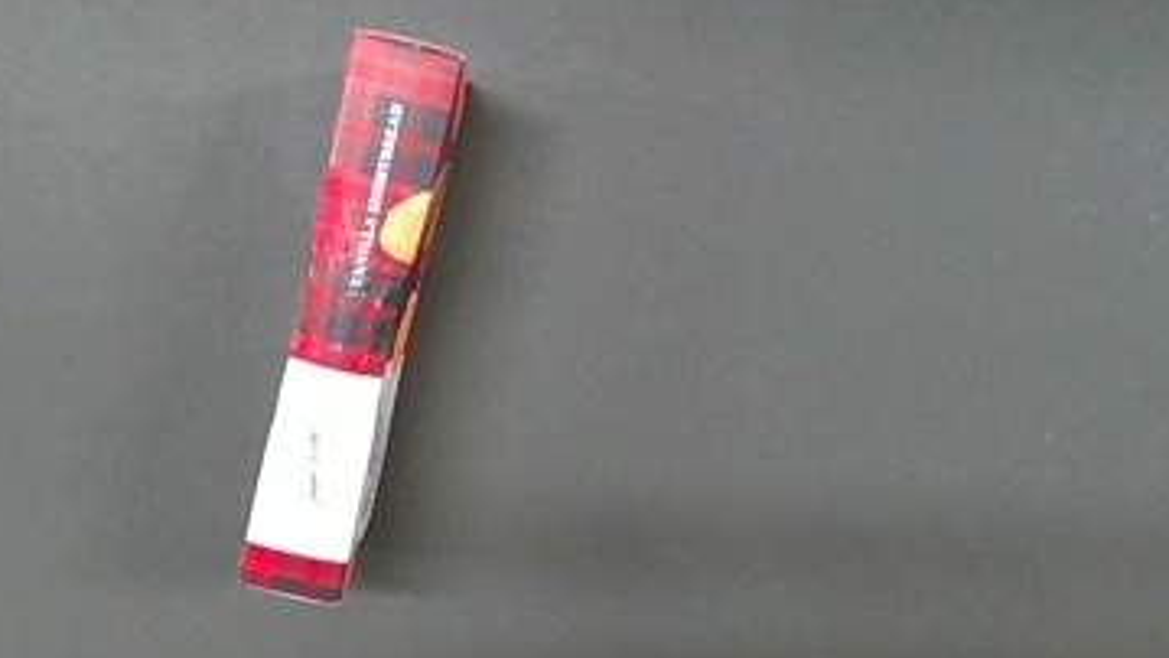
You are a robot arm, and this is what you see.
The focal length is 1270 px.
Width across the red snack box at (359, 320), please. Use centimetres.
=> 4.3
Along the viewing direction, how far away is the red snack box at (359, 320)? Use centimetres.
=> 45.5
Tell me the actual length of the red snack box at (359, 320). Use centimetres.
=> 22.3
